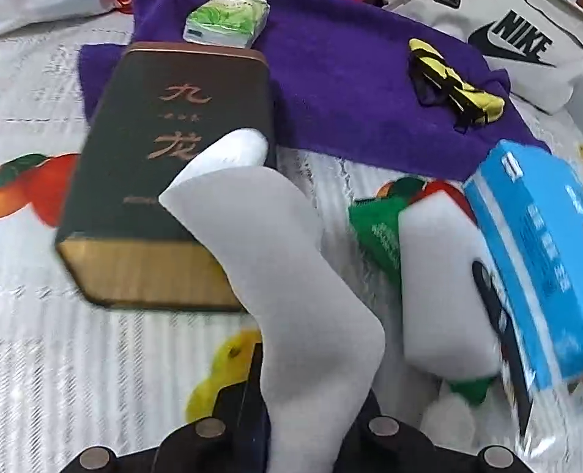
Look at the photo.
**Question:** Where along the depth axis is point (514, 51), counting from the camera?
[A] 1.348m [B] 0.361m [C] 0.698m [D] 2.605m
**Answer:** B

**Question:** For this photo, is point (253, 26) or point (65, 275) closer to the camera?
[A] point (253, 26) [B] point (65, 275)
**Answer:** B

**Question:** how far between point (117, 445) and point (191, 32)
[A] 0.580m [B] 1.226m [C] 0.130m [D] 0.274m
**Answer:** D

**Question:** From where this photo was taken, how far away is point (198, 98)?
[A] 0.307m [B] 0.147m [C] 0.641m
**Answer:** B

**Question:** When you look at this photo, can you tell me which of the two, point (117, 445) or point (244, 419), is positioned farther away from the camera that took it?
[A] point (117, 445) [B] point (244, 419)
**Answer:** A

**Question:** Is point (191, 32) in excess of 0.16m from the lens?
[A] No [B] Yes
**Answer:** B

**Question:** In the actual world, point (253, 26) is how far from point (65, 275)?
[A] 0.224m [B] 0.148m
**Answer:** A

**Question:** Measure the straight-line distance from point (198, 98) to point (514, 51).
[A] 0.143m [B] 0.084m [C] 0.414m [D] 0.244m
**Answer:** C

